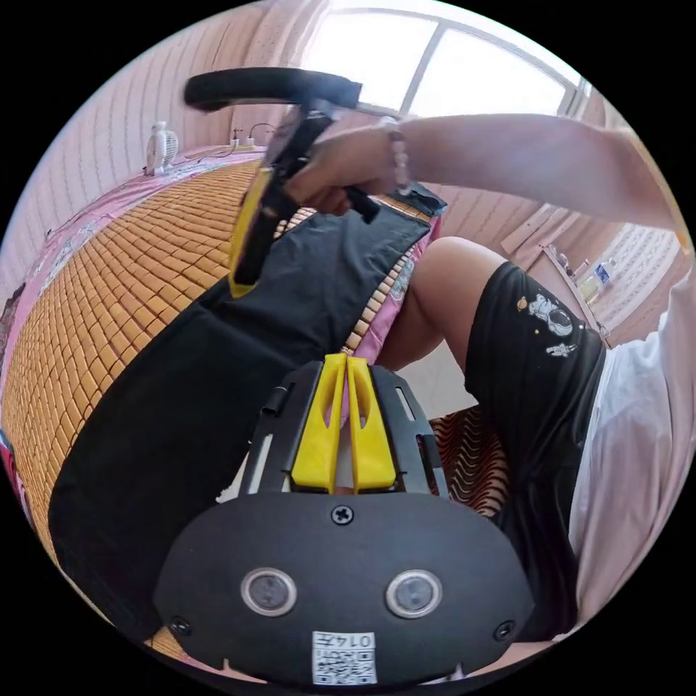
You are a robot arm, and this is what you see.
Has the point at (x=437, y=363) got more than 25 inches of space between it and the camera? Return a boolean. True
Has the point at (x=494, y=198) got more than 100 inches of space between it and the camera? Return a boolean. False
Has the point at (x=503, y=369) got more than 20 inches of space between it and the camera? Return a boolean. False
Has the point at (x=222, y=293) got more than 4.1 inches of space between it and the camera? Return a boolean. True
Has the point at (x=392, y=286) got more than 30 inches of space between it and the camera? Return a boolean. False
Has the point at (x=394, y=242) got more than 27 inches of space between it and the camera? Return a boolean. False
